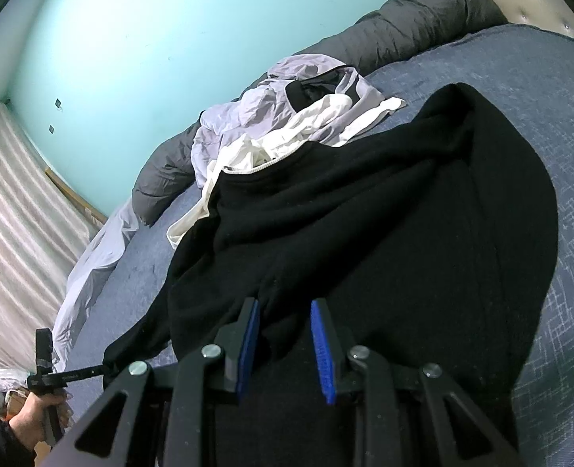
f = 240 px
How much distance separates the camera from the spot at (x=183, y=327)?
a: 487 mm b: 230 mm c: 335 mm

b

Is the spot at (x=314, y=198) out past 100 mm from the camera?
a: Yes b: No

a

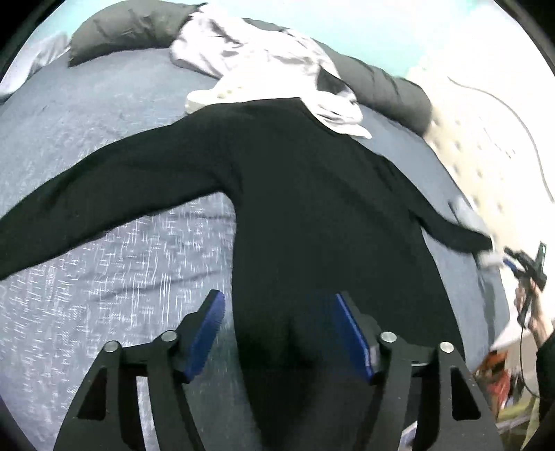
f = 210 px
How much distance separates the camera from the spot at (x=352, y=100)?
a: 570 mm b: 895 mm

a

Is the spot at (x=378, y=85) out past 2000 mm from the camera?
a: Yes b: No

b

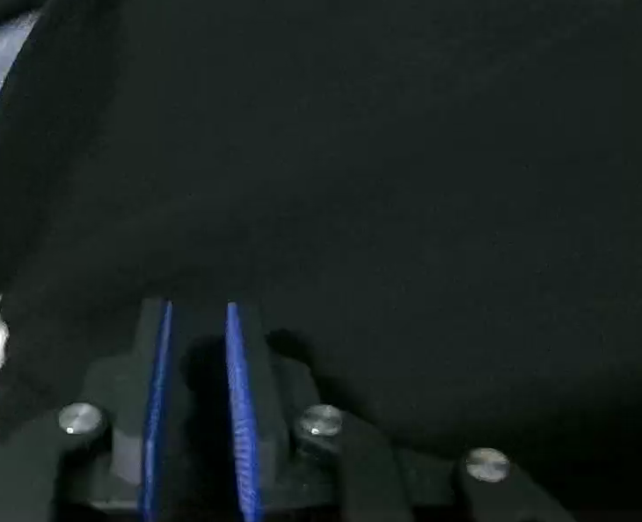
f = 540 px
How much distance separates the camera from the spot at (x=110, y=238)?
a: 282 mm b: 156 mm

b

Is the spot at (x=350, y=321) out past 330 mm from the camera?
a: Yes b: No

b

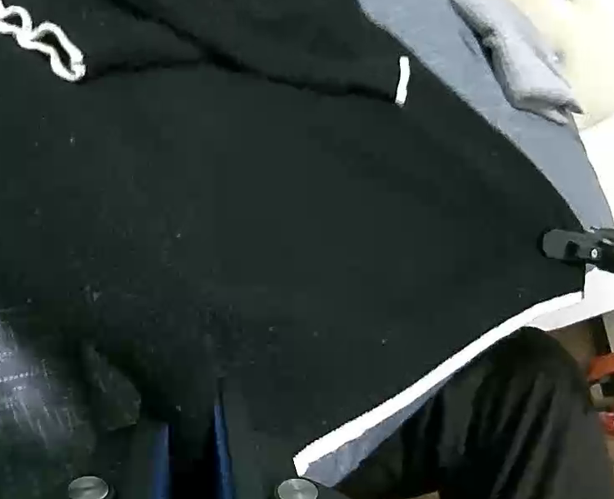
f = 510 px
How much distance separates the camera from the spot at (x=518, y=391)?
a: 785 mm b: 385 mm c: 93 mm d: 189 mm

b

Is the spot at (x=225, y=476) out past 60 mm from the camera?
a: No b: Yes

b

